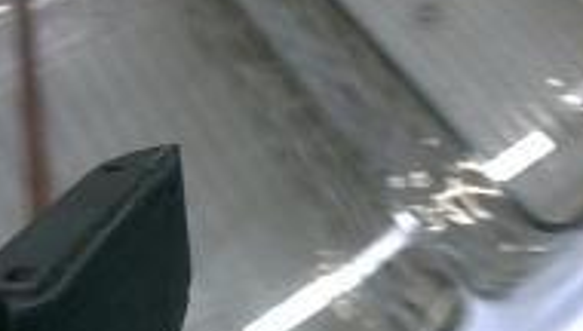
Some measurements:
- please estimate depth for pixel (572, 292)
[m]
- Its depth is about 0.256 metres.
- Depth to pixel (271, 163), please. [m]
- Close to 0.283 metres.
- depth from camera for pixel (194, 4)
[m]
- That's 0.287 metres.
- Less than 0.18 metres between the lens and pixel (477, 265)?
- No
